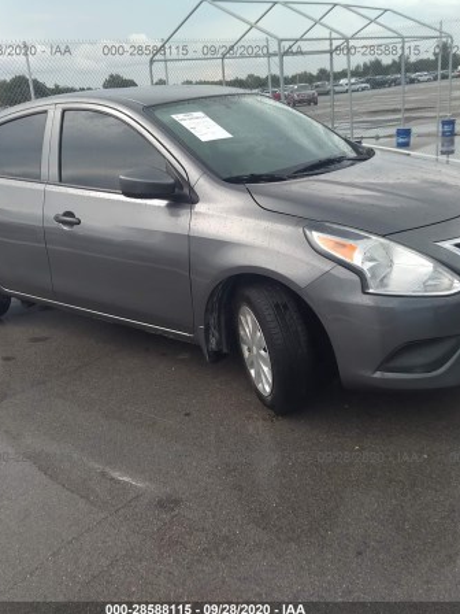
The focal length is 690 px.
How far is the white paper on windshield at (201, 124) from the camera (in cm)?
410.2
